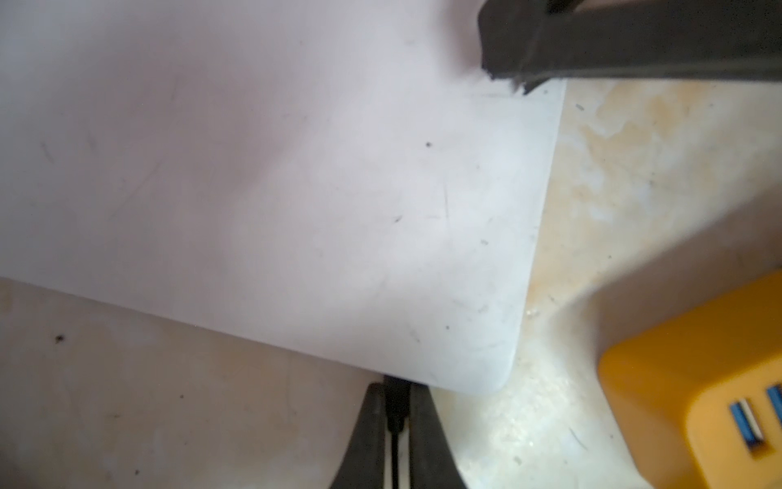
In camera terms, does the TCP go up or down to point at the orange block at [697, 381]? Up.
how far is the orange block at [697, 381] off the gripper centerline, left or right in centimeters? Right 7.8 centimeters.
